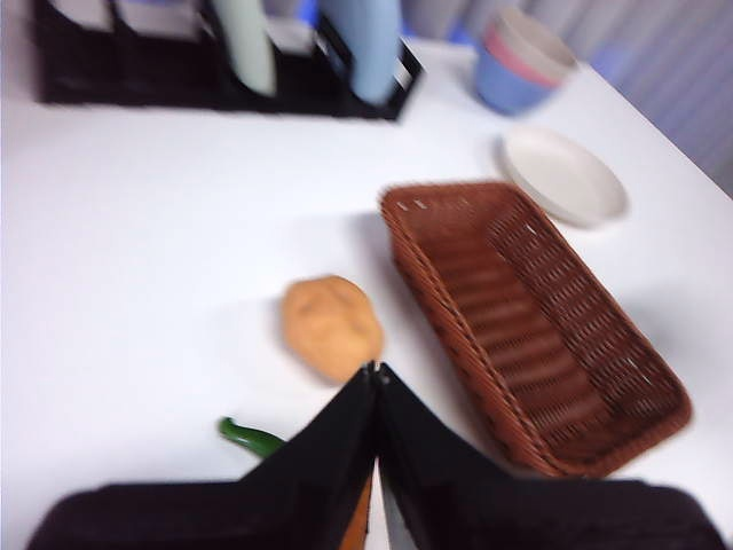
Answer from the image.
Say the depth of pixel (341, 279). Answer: 15.6 inches from the camera.
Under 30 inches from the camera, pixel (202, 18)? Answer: yes
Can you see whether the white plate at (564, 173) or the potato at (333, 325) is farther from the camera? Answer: The white plate sits farther back.
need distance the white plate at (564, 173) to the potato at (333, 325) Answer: Straight line: 21.3 inches.
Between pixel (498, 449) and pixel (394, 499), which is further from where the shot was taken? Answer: Pixel (498, 449), it's more distant.
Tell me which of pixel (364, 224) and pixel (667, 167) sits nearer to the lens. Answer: That's pixel (364, 224).
